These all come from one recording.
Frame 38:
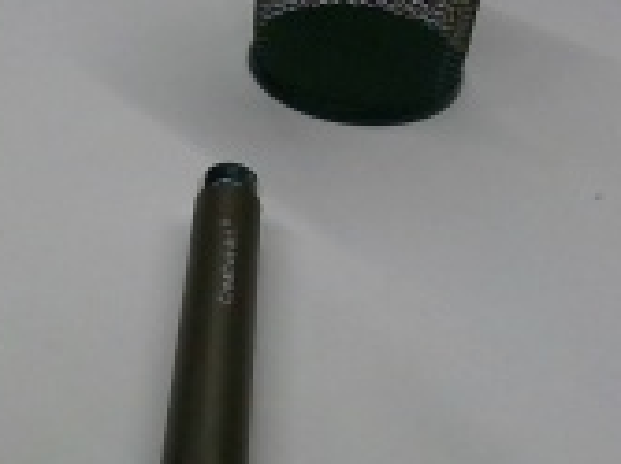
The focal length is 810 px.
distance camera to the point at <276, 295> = 225 mm
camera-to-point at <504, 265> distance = 245 mm
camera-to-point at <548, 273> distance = 244 mm
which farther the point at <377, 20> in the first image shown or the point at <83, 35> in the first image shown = the point at <83, 35> in the first image shown
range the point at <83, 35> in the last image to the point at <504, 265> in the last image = 191 mm
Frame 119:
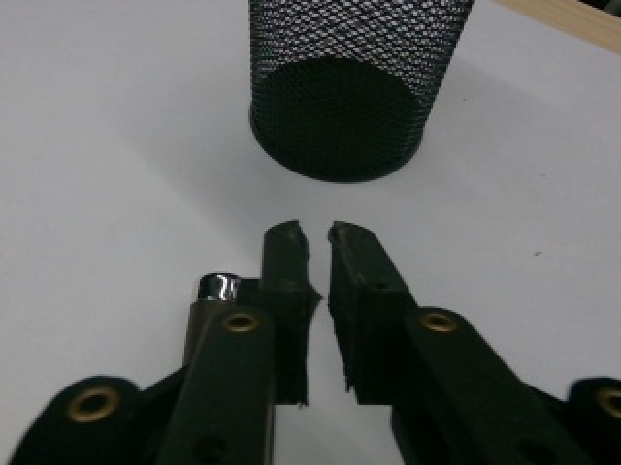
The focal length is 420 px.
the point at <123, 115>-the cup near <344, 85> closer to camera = the cup near <344, 85>
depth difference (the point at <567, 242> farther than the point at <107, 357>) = 44 mm
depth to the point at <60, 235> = 157 mm
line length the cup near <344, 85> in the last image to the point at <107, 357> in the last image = 122 mm
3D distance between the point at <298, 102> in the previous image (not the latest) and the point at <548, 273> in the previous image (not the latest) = 107 mm
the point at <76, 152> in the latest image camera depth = 181 mm
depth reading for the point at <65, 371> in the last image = 130 mm
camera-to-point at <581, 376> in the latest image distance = 147 mm
